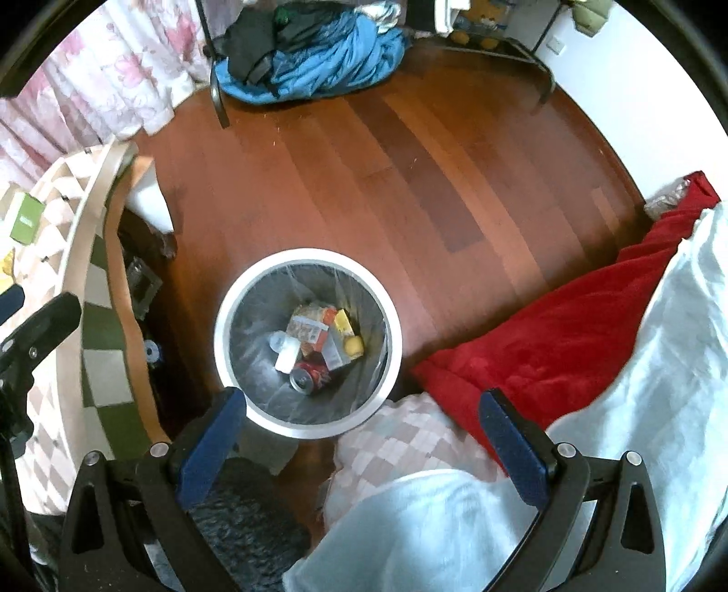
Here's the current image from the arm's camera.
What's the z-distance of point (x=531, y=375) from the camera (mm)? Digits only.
277
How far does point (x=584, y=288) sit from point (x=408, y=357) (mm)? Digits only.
415
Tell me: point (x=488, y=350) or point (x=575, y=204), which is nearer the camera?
point (x=488, y=350)
